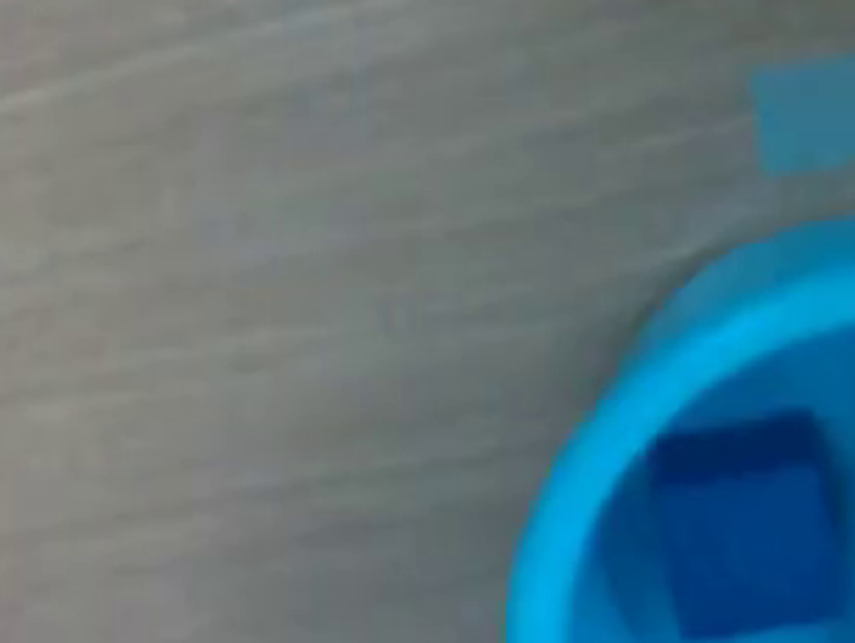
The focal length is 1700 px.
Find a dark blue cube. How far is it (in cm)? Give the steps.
Position in the image: (744, 493)
Endpoints: (731, 426), (766, 629)
Apparent span = √((766 - 731)² + (629 - 426)²) = 206 px
Real span ≈ 3.2 cm
Distance from the camera = focal length · real span / apparent span = 1700 · 3.2 / 206 = 26.4 cm
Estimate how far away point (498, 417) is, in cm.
27.3
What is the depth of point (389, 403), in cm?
27.2
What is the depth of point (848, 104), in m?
0.260
